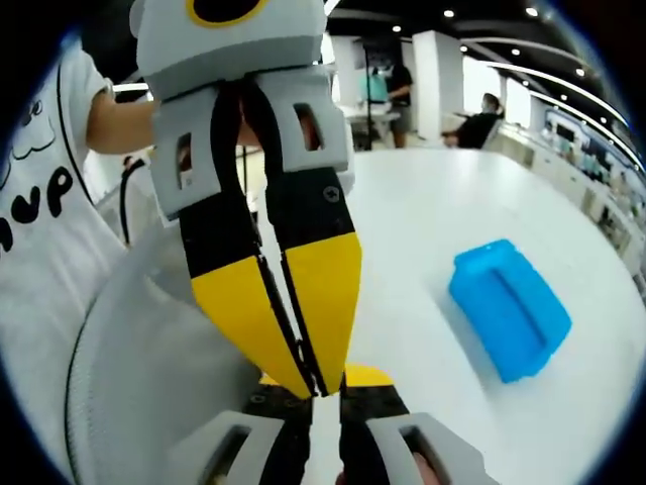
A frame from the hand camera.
**Question:** Could you check which is nearer to the camera, the spot at (302, 250) or the spot at (361, 356)?
**Answer:** The spot at (302, 250)

**Question:** Under 20 centimeters from the camera, the spot at (495, 191)? Answer yes or no.
**Answer:** No

**Question:** how far away is the spot at (372, 397) from the camera in this shot
I need it in cm.
**Answer:** 7.1 centimeters

**Question:** Looking at this photo, would you say the spot at (403, 134) is nearer to the camera than the spot at (353, 295)? Answer yes or no.
**Answer:** No

**Question:** distance the spot at (497, 193) and the spot at (495, 191)
I need it in cm.
**Answer:** 1.3 centimeters

**Question:** What's the camera depth reading for the spot at (497, 193) (cm)?
**Answer:** 43.3 centimeters

**Question:** Measure how far the spot at (302, 250) and the spot at (353, 295) are from each other. I need it in cm.
**Answer:** 2.1 centimeters

**Question:** How far is it from the spot at (403, 134) over to the spot at (372, 397) (cm)?
**Answer:** 258.5 centimeters

